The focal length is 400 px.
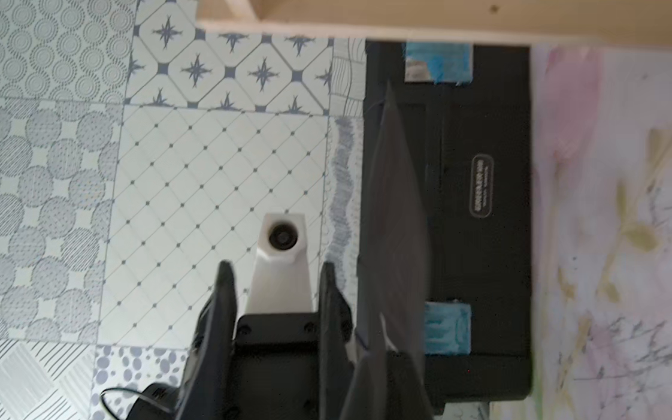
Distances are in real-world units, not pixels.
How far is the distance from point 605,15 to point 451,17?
0.059 metres

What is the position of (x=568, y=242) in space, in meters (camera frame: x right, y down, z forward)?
(0.197, 0.025, 0.326)

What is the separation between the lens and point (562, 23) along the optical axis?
0.445 feet

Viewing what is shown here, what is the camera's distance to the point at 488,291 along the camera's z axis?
40.9 centimetres

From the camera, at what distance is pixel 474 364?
41.0 cm

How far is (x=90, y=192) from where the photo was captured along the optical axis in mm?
689

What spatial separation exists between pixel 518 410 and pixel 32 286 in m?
0.724

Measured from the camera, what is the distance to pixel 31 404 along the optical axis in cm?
72.3

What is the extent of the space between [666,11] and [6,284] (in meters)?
0.878

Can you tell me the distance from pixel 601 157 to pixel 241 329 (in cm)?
26.8

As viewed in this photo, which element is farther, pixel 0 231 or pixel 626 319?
pixel 0 231

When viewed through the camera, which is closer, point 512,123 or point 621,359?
point 621,359

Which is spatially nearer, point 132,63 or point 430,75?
point 430,75

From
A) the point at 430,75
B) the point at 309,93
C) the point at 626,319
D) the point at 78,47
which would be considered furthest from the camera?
the point at 78,47

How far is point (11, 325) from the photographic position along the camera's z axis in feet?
2.353

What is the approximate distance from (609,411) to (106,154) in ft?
2.348

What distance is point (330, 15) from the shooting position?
0.475 ft

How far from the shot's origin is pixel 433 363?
40.9 centimetres

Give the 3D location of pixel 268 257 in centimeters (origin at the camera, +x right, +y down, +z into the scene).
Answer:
(-4.7, 2.9, 30.3)

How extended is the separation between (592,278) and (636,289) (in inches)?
2.09

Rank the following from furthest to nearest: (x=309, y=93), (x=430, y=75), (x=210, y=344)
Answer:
1. (x=309, y=93)
2. (x=430, y=75)
3. (x=210, y=344)

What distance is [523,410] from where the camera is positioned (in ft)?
1.450

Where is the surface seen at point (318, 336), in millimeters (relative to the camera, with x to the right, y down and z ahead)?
(-9, 70, 263)
